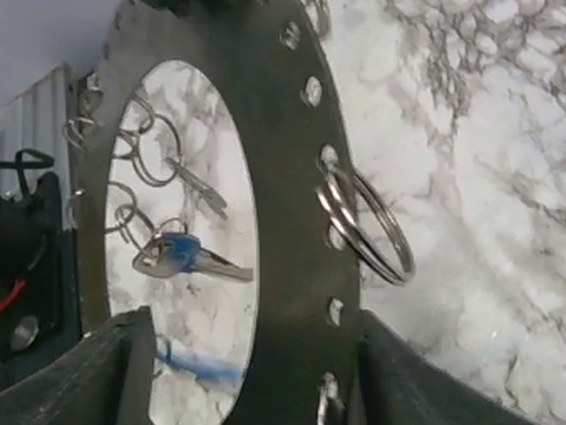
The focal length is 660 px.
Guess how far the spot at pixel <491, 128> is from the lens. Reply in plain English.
The spot at pixel <491, 128> lies at roughly 411 millimeters from the camera.
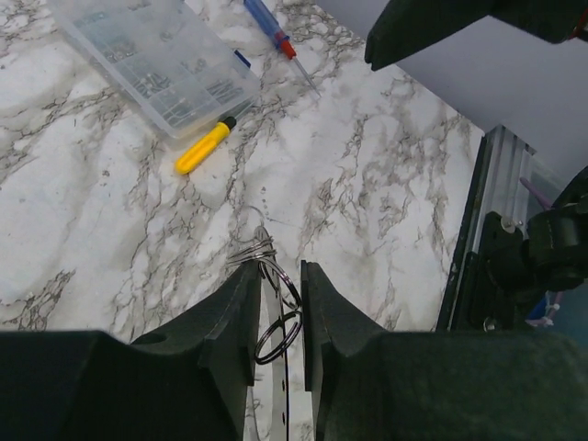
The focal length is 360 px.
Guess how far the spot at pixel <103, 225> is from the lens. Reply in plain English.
The spot at pixel <103, 225> lies at roughly 345 millimeters from the camera.
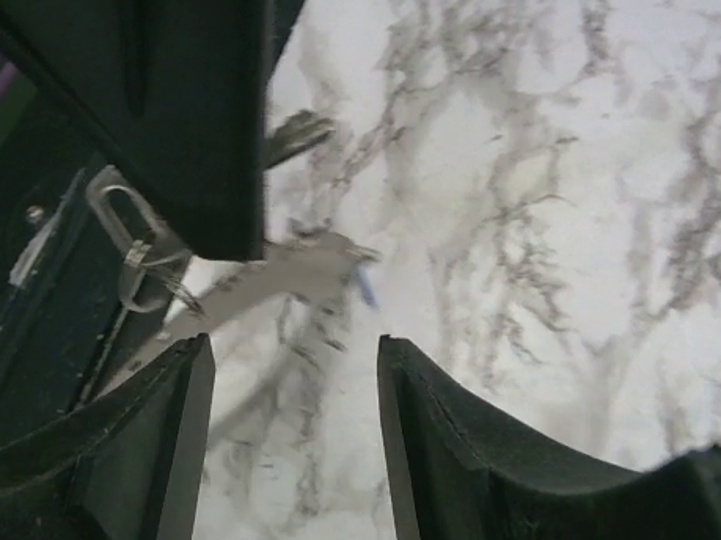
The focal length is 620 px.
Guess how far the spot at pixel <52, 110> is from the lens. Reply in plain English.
The spot at pixel <52, 110> lies at roughly 421 millimeters from the camera.
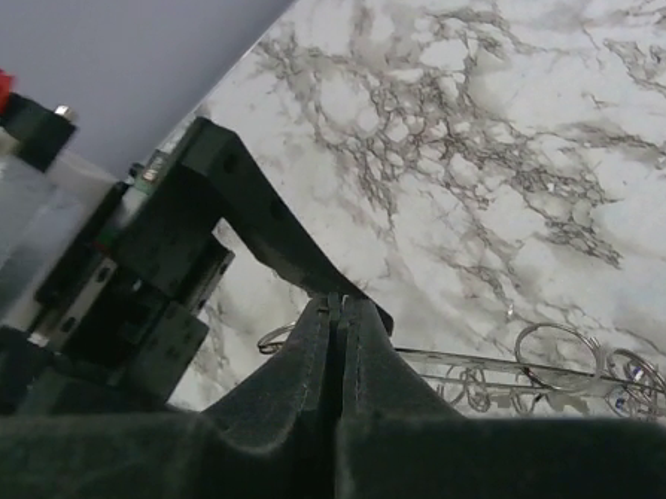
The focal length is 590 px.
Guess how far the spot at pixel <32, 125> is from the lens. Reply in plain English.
The spot at pixel <32, 125> lies at roughly 150 millimeters from the camera.
